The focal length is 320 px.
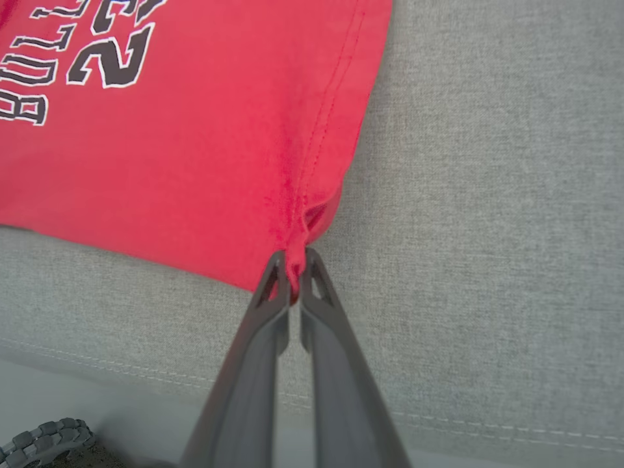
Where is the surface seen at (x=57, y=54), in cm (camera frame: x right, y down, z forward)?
(-17.2, -12.2, 19.7)

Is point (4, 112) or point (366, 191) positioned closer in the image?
point (366, 191)

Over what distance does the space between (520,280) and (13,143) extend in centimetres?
29.4

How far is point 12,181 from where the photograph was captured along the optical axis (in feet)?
0.599

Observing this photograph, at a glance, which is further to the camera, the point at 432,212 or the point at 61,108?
the point at 61,108

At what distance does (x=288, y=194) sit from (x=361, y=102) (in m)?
0.052

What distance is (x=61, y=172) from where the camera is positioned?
6.95 inches

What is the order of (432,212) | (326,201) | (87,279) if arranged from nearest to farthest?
1. (326,201)
2. (432,212)
3. (87,279)

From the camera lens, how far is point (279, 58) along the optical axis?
16.2 cm

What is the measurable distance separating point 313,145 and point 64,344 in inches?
7.64

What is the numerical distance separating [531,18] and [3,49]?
341 mm

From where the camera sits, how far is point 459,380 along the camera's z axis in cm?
14.1

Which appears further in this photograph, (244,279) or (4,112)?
(4,112)

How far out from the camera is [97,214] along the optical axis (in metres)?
0.170

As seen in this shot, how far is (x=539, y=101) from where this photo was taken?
0.149 metres

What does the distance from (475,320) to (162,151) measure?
0.172 meters

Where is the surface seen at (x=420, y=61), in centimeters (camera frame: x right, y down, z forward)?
(5.3, -8.5, 16.2)

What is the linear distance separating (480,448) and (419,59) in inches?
7.05

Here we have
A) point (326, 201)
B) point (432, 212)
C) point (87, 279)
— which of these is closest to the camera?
point (326, 201)

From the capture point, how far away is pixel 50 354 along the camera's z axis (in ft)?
0.617

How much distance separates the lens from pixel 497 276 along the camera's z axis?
141 millimetres

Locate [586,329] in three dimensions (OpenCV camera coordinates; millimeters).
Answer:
(108, 38, 134)

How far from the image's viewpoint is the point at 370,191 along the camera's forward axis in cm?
15.4
